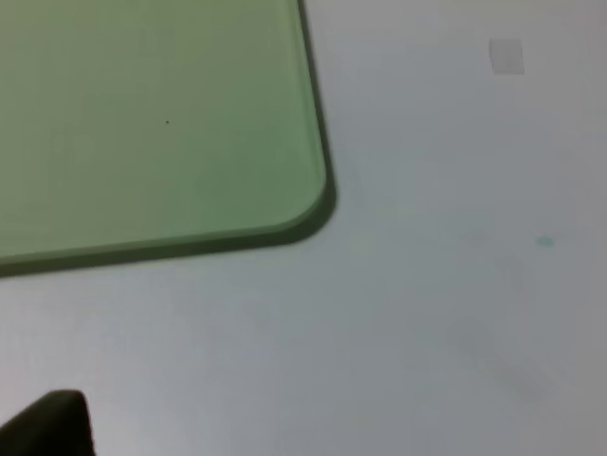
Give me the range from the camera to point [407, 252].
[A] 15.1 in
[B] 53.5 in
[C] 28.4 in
[A]
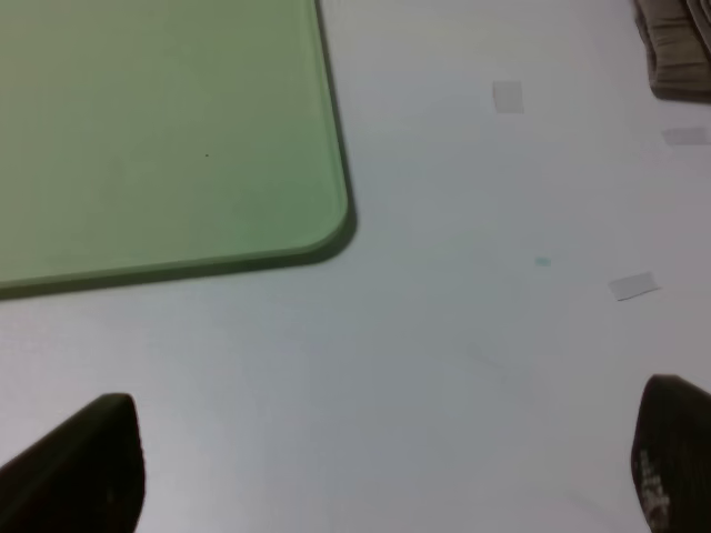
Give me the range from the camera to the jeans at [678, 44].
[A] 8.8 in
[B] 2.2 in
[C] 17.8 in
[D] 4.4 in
[C]
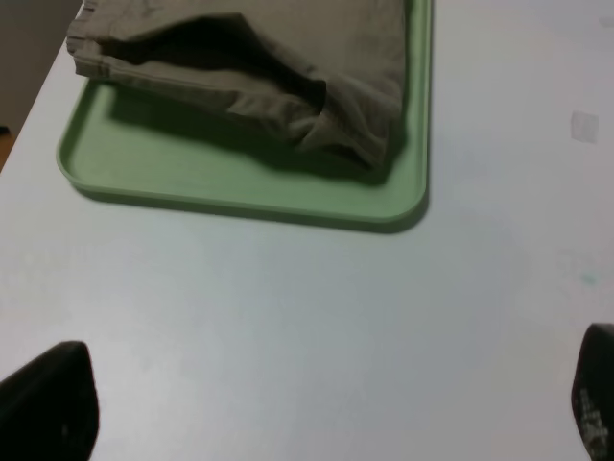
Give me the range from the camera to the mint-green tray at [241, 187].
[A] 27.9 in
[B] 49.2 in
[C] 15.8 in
[C]
